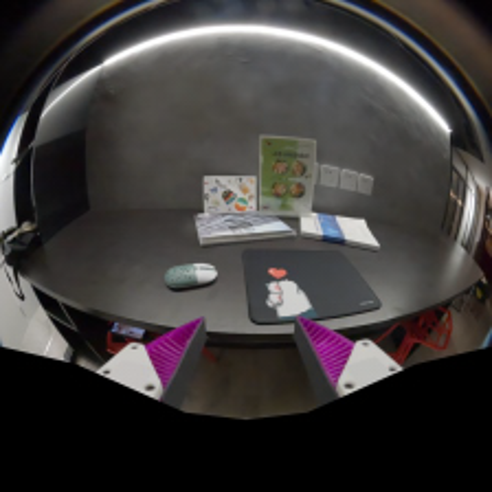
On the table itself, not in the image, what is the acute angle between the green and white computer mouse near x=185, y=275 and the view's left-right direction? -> 19°
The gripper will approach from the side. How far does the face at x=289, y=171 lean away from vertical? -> 0°
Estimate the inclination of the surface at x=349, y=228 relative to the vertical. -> 86°
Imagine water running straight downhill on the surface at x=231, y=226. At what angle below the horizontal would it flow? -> 1°
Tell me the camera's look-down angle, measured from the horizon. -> 28°
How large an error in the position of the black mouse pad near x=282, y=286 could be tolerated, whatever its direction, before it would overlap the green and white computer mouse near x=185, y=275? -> 62 mm
